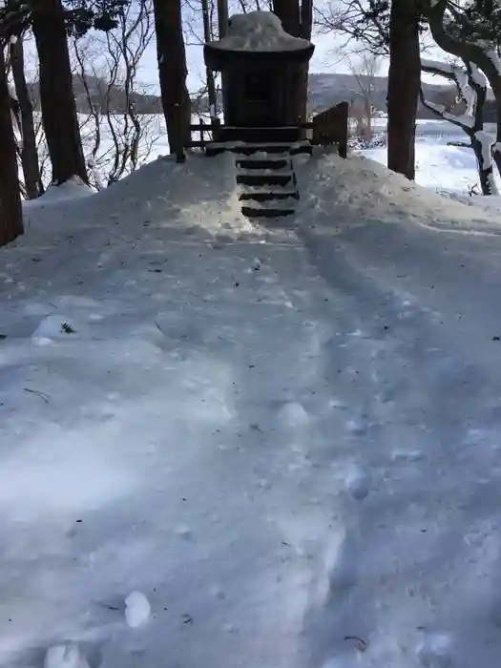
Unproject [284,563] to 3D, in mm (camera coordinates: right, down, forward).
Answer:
(156, 1041, 2625)

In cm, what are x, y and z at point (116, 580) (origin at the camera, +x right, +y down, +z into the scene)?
(-58, 107, 251)

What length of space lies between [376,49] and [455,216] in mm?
10574

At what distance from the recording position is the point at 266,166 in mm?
12453

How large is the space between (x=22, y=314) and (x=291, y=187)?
24.2 ft

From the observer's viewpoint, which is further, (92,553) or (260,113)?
(260,113)

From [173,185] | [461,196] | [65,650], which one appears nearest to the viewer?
[65,650]

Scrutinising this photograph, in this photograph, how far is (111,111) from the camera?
99.2ft

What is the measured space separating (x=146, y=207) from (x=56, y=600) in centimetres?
890

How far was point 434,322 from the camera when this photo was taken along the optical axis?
5.27 metres

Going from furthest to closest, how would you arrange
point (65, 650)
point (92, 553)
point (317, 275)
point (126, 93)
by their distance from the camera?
point (126, 93) → point (317, 275) → point (92, 553) → point (65, 650)

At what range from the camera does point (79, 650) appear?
2180 mm

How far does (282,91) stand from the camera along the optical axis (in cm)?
1420

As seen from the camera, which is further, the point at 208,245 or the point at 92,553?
the point at 208,245

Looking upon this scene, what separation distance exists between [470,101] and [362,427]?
68.0 feet

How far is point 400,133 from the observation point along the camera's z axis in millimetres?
14016

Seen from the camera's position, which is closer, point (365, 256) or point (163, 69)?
point (365, 256)

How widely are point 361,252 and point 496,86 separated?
27.2 feet

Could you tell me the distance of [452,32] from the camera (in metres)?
13.6

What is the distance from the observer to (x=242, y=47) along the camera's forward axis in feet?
44.6

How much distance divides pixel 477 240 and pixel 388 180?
13.8ft

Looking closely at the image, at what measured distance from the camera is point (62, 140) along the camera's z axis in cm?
1456

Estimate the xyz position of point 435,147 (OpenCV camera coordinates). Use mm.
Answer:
(15804, -15926, 49406)
